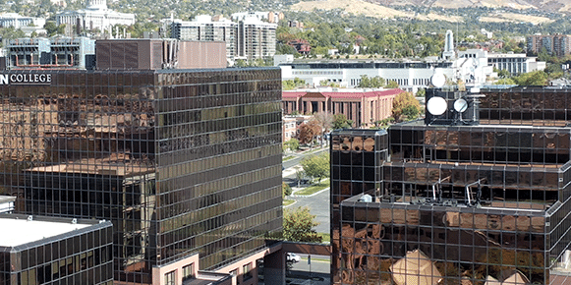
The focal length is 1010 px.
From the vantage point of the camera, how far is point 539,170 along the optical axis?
209 ft

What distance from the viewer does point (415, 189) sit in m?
67.7

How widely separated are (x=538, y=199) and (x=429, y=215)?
8.87 meters

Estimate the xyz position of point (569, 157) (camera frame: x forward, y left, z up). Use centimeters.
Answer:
(6569, -1842, -98)

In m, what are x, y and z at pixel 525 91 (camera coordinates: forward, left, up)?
(76.28, -18.09, 3.82)

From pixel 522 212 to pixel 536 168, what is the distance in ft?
26.7

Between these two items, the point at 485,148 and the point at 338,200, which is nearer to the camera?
the point at 485,148

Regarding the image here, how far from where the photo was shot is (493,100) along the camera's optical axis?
76771 mm

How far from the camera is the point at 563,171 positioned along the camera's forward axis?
63.4m

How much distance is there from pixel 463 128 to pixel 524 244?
40.2 ft

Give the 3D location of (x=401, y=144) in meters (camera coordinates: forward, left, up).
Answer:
(69.46, -7.96, -0.17)

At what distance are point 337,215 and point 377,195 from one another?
798cm

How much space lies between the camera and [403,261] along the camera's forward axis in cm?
6032

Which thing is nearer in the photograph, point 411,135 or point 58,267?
point 58,267

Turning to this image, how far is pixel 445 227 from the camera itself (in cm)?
5898

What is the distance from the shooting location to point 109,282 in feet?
206

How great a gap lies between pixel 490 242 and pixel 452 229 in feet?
7.56

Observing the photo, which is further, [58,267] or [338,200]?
[338,200]

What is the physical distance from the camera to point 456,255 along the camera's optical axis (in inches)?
2319

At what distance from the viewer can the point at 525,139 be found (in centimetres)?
6614

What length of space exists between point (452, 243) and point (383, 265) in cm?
455
